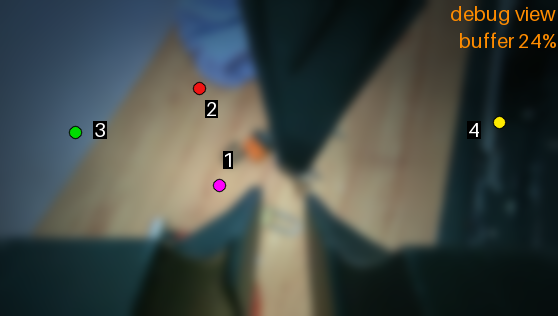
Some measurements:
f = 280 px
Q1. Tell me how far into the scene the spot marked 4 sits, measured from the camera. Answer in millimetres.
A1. 412

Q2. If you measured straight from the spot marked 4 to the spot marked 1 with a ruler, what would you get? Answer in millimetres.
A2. 446

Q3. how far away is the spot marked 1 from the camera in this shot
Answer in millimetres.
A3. 493

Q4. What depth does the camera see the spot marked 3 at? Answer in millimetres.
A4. 603

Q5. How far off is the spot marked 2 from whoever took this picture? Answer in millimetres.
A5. 624

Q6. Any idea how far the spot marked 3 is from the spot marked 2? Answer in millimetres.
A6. 283

